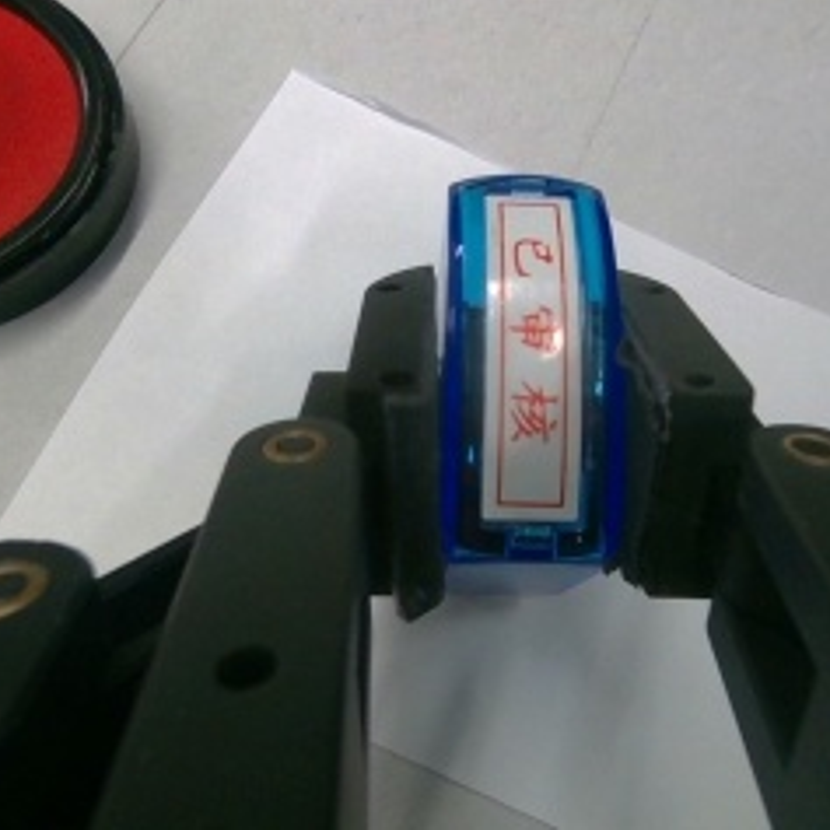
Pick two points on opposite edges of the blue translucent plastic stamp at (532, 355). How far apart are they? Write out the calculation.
Physical size ≈ 5.6 cm
Edges: (532, 176), (532, 586)
Size in pixels = 586 - 176 = 410 px
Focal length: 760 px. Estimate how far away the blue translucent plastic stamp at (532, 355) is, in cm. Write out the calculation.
Distance from the camera = focal length × physical size / size in pixels = 760 × 5.6 / 410 = 10.4 cm
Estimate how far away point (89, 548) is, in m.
0.123
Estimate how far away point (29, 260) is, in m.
0.124
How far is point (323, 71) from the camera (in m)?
0.153
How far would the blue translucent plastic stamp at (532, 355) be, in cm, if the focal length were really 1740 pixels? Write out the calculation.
Distance from the camera = focal length × physical size / size in pixels = 1740 × 5.6 / 410 = 23.8 cm
